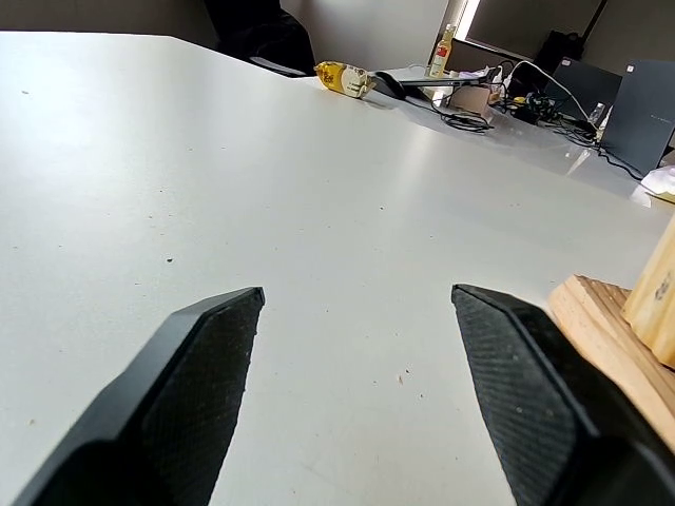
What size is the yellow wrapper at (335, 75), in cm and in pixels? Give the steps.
Real span ≈ 10.6 cm
Opposite edges: (314, 68), (371, 87)
Span in the image = sqrt((371 - 314)^2 + (87 - 68)^2) = 60 px
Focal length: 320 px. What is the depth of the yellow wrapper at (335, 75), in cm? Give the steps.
Depth = focal length * real span / span in the image = 320 * 10.6 / 60 = 56.5 cm
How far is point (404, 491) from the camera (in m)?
0.10
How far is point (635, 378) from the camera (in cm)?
13.9
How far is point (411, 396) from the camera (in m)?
0.13
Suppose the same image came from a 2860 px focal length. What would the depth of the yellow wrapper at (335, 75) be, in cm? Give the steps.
Depth = focal length * real span / span in the image = 2860 * 10.6 / 60 = 505.3 cm
